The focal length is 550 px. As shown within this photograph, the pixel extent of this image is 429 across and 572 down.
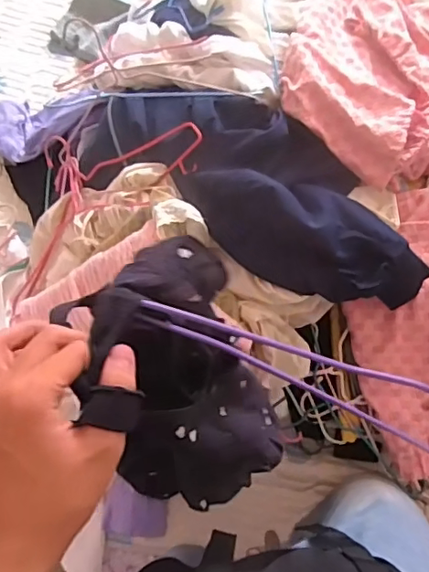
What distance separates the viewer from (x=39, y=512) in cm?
28.9

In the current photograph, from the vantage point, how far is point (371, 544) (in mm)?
573

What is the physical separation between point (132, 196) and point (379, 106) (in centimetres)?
37.4

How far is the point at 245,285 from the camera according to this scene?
2.405 feet

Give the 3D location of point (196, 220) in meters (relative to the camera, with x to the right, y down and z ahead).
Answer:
(-0.022, -0.085, 0.723)

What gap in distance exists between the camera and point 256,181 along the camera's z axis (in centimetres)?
68.8

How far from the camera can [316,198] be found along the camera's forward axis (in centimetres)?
73.7

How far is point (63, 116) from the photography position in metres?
0.98

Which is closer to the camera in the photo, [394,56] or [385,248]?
[385,248]

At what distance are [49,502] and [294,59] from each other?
702 millimetres

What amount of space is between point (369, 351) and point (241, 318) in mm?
209

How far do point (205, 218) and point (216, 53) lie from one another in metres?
0.27

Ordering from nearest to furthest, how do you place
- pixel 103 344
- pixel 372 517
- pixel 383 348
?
pixel 103 344
pixel 372 517
pixel 383 348

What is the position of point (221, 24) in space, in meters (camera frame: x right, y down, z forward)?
(0.013, -0.390, 0.834)

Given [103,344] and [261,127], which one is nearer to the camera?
[103,344]

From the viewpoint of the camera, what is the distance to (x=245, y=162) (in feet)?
2.42

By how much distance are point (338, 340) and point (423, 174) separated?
0.939 feet

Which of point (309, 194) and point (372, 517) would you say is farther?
point (309, 194)

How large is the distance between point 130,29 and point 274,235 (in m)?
0.51

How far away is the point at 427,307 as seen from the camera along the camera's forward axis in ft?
2.61

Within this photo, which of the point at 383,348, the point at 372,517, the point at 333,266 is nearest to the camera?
the point at 372,517

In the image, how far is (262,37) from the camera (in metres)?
0.84

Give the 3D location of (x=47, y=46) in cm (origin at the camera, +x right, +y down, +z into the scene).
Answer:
(-32.9, -47.6, 113.0)
